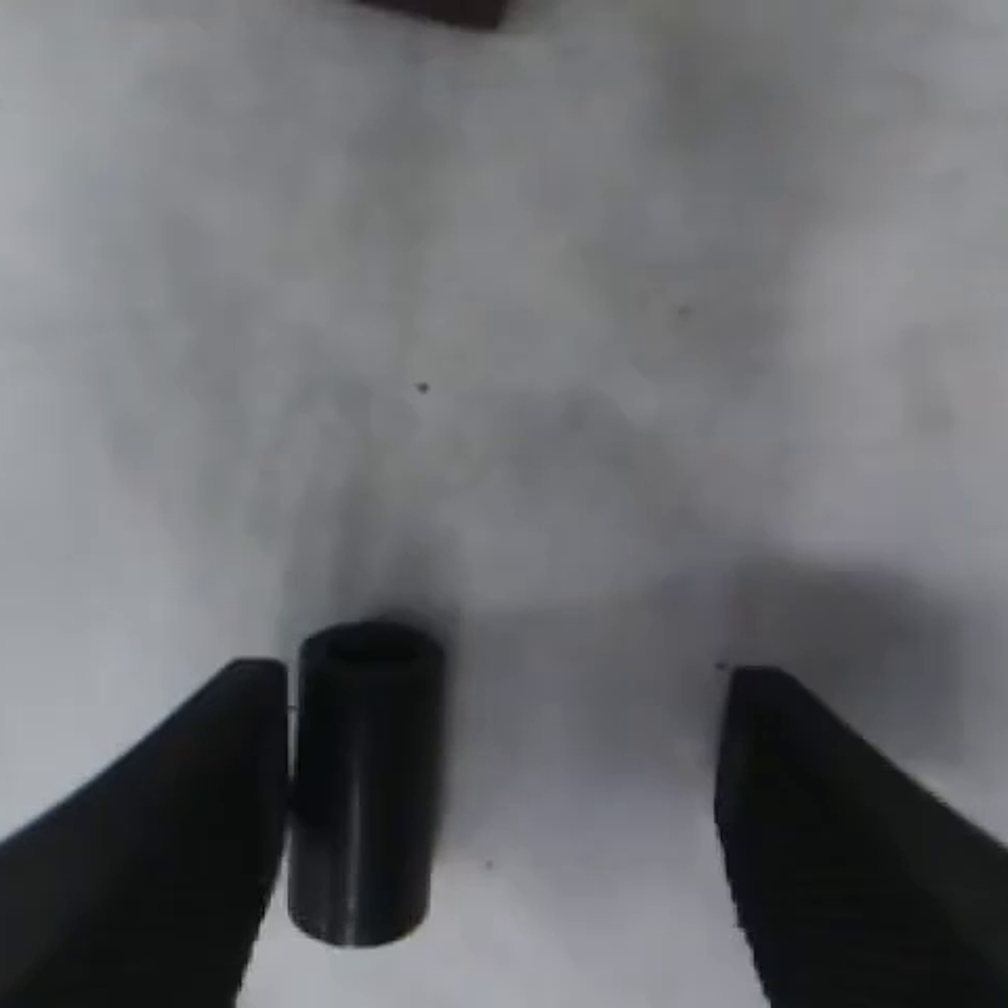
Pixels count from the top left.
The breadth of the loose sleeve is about 1.8 centimeters.
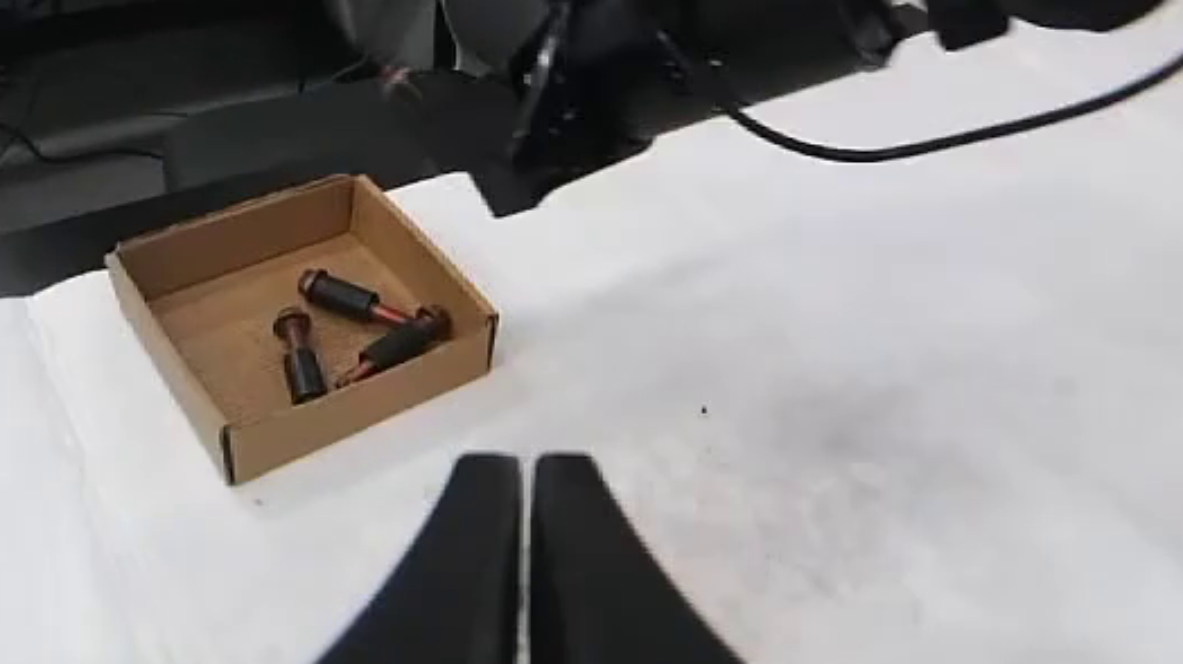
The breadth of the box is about 15.9 centimeters.
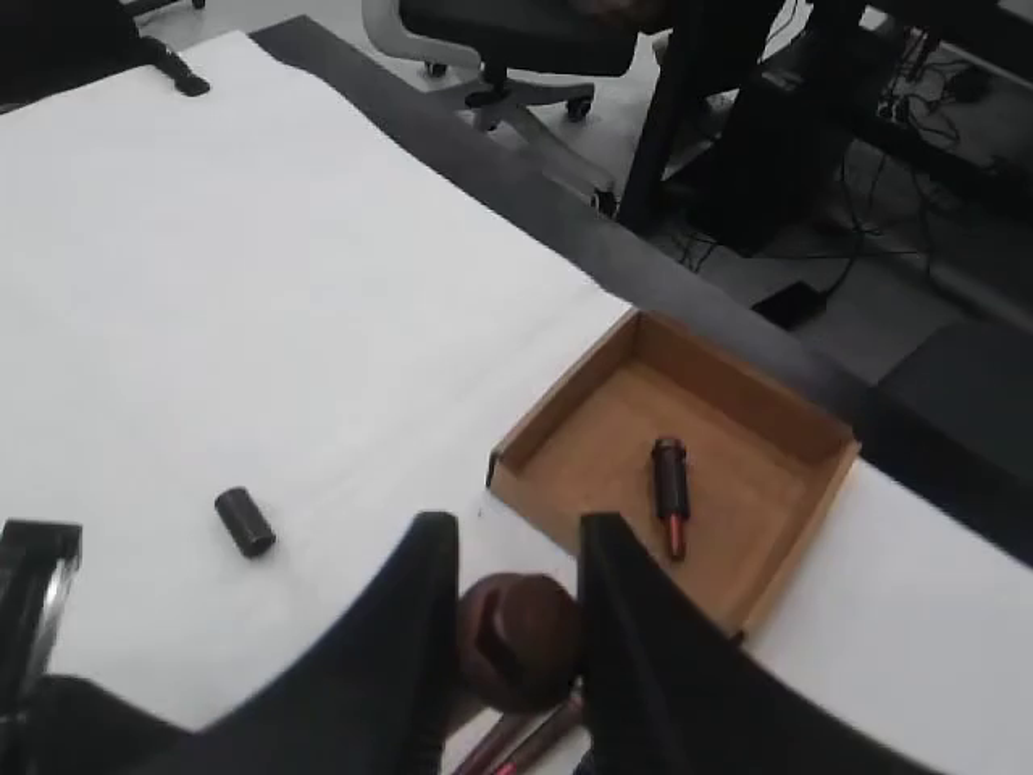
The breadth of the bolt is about 1.7 centimeters.
